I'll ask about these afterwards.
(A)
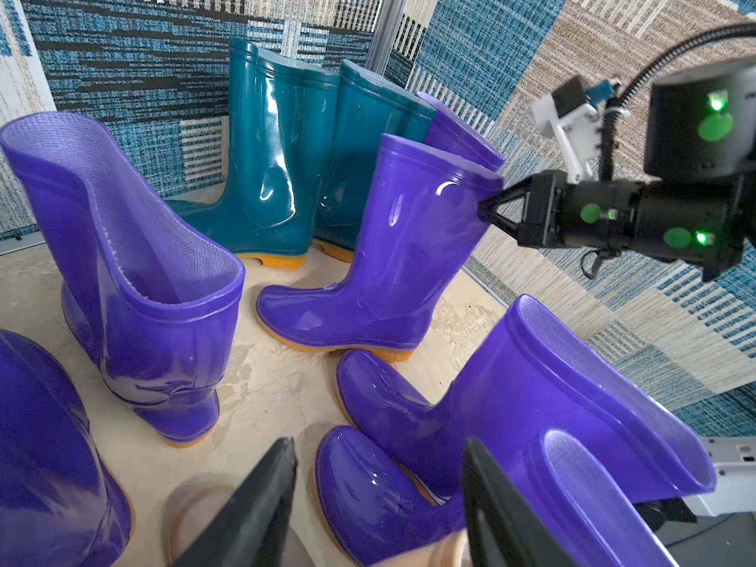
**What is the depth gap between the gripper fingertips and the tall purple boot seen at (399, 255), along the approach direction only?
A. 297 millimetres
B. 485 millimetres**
A

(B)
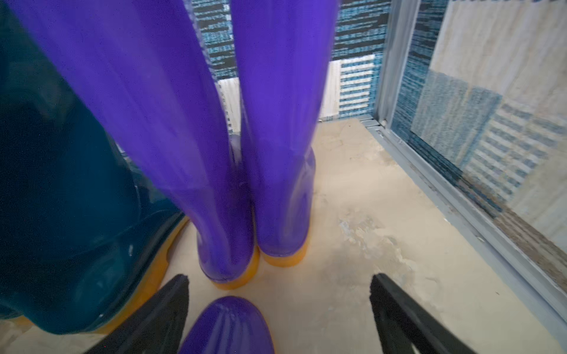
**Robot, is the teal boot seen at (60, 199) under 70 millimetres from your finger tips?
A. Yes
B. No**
B

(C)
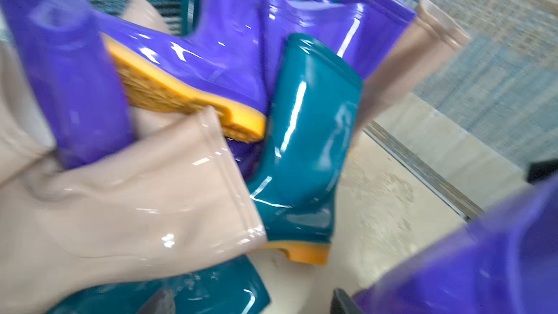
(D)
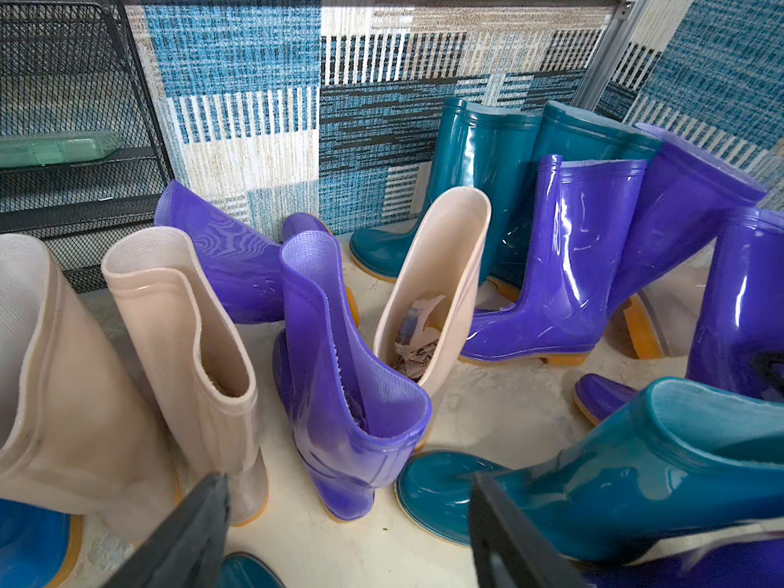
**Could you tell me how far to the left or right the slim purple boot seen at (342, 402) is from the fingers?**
5 millimetres to the left

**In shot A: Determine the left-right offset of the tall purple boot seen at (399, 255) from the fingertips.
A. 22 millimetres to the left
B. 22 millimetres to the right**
B

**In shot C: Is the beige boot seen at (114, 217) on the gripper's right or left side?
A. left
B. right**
A

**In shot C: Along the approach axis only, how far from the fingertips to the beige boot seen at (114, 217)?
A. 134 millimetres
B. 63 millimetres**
A

